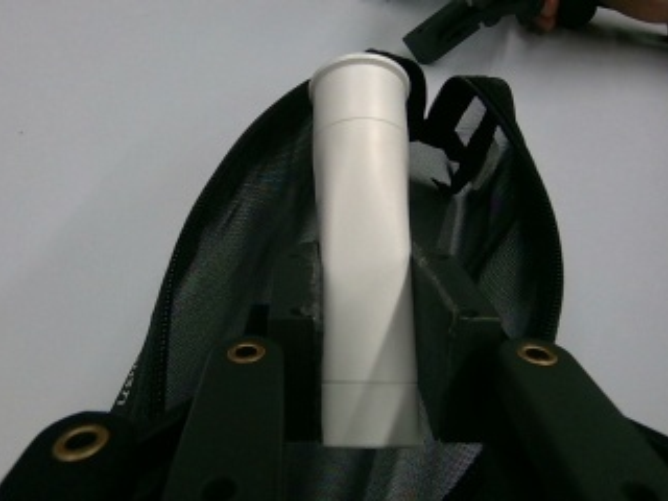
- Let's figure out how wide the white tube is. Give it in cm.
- 2.0 centimetres
